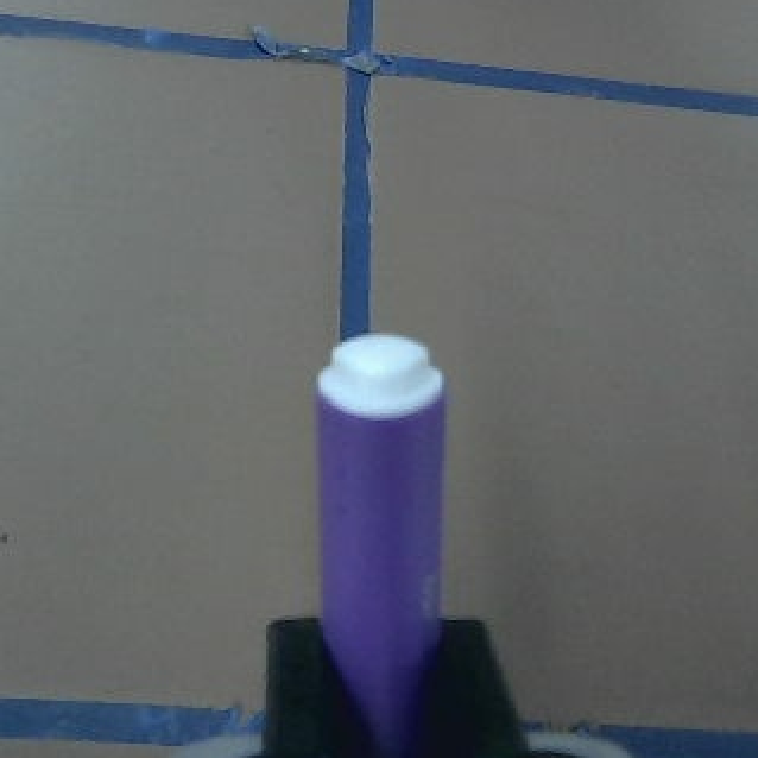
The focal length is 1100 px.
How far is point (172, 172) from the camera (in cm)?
38.2
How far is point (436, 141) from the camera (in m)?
0.40
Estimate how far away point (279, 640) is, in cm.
14.4
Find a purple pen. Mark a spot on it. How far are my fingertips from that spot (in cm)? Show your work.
Where the fingertips would meet: pixel (377, 689), depth ≈ 16.0 cm
Purple pen: pixel (383, 386), depth ≈ 13.0 cm
Forward = object depth - fingertip depth = 13.0 - 16.0 = -3.0 cm
Right of the fingertips ≈ -0.2 cm
Down from the fingertips ≈ -4.7 cm
Total distance = sqrt(forward^2 + right^2 + down^2) = sqrt((-3.0)^2 + (-0.2)^2 + (-4.7)^2) = 5.6 cm
